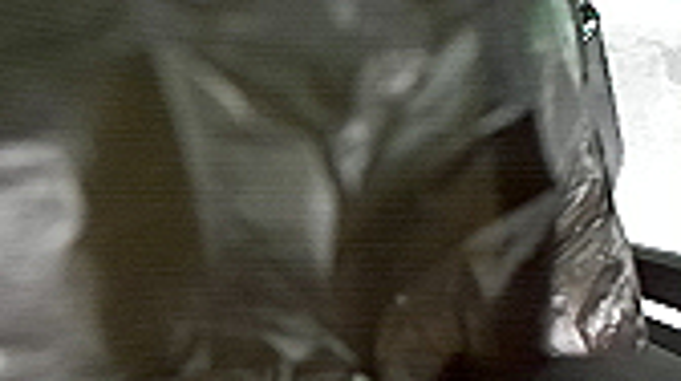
- What's the camera depth reading for the surface at (42, 26)? Tell me briefly.
- About 0.099 meters.
- What's the camera depth reading for the surface at (22, 26)? Tell me briefly.
- About 0.098 meters.
- How far is the surface at (22, 26) away from the surface at (42, 26)? Tell me briefly.
- Somewhere around 0.005 meters.
